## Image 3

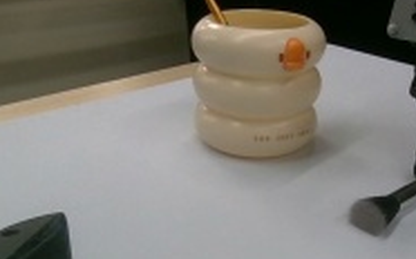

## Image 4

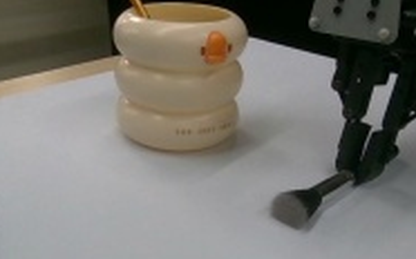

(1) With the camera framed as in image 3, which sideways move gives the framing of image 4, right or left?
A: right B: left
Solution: A: right
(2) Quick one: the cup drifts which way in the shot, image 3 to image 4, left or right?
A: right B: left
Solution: B: left
